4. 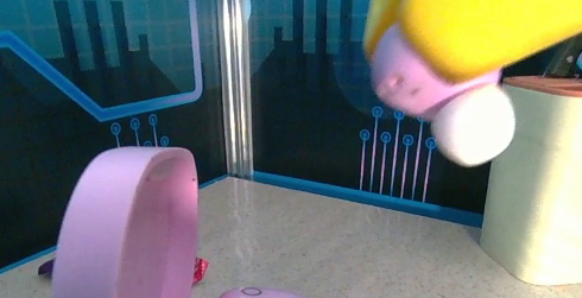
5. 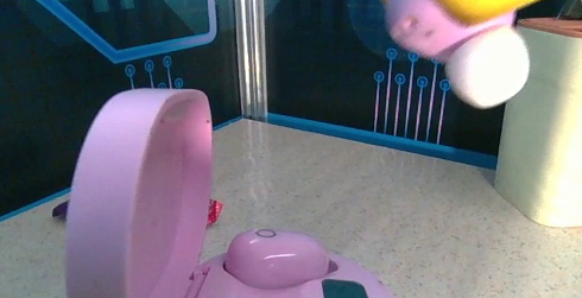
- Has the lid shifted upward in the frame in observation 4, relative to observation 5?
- no
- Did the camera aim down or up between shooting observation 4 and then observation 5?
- down
